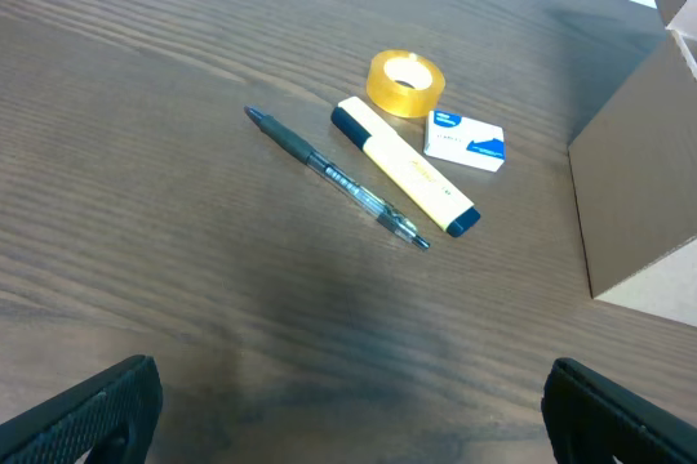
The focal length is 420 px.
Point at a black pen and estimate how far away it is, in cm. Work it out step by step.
Pixel: (296, 146)
Endpoints: (247, 107), (428, 247)
Size in pixels = √((428 - 247)² + (247 - 107)²) = 229 px
Real size ≈ 14.4 cm
Distance from the camera = focal length · real size / size in pixels = 420 · 14.4 / 229 = 26.4 cm
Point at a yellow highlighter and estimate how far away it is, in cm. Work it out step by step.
Pixel: (444, 204)
Endpoints: (340, 102), (469, 226)
Size in pixels = √((469 - 340)² + (226 - 102)²) = 179 px
Real size ≈ 11.5 cm
Distance from the camera = focal length · real size / size in pixels = 420 · 11.5 / 179 = 27.0 cm
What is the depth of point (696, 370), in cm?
23.7
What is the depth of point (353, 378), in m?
0.195
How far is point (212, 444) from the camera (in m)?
0.169
